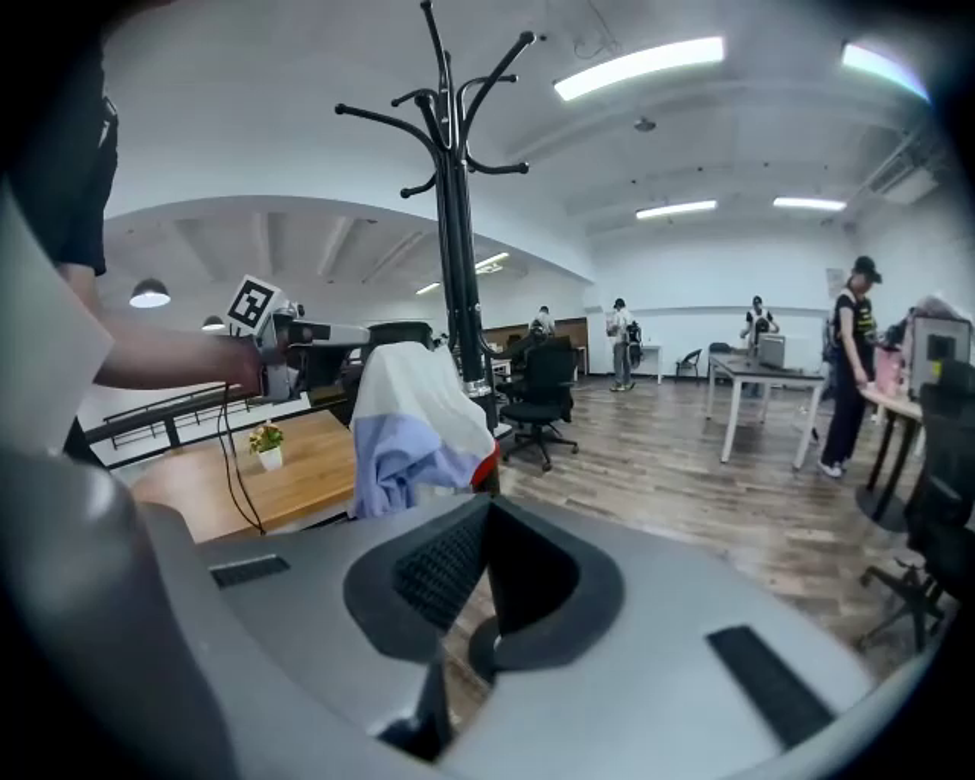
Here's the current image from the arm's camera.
need width of the hanging garment
In millimetres, please. A rough figure will do. Answer in JSON.
=> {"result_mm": 172}
Let me know the depth of the hanging garment. In millimetres, please. A rough figure will do. Answer in JSON.
=> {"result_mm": 257}
